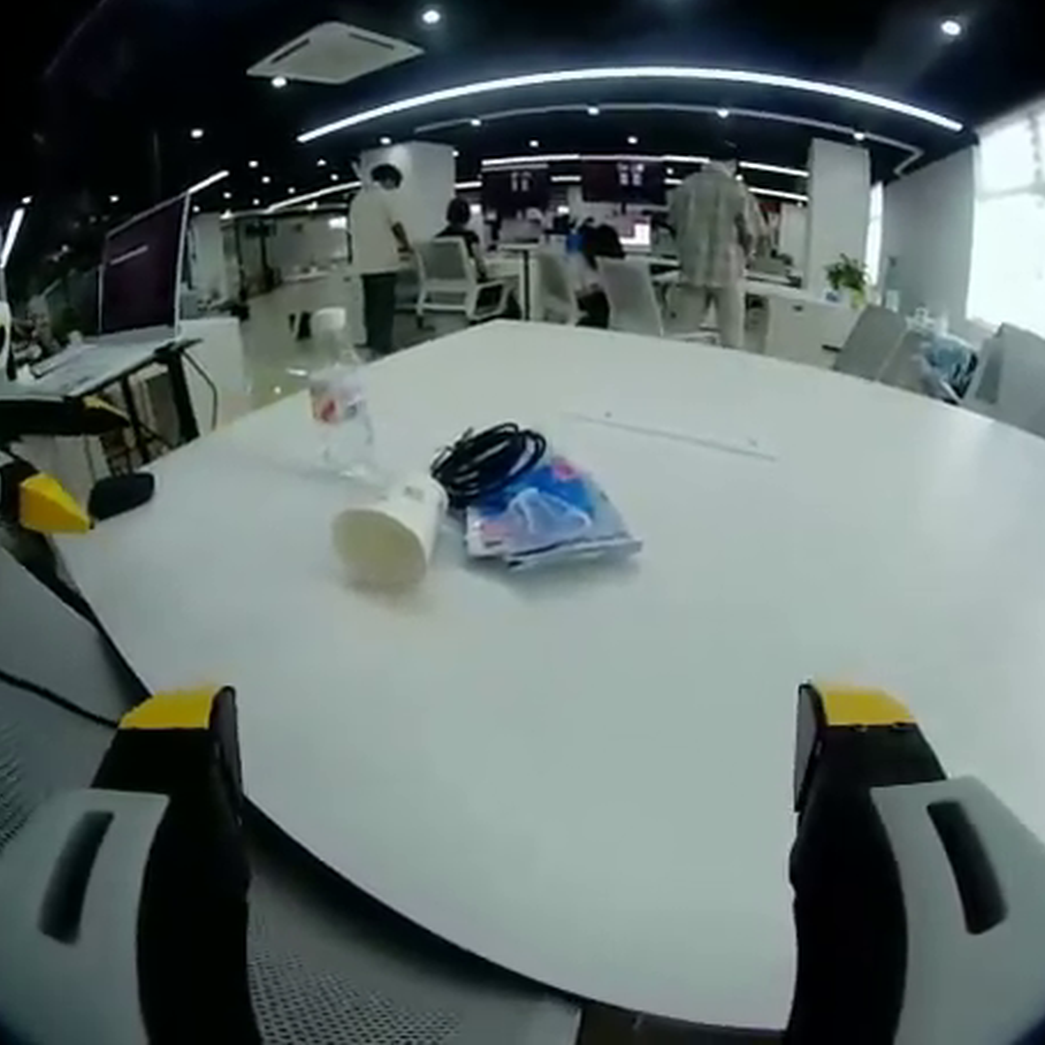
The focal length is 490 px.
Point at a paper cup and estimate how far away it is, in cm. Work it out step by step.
Pixel: (383, 539)
Edges: (379, 500), (420, 581)
Apparent size = √((420 - 379)² + (581 - 500)²) = 91 px
Actual size ≈ 6.4 cm
Depth = focal length × actual size / apparent size = 490 × 6.4 / 91 = 34.5 cm
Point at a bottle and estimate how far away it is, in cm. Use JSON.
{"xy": [337, 399], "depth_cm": 45.8}
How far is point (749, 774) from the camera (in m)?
0.20
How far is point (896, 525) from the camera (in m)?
0.40
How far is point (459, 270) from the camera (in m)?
2.95
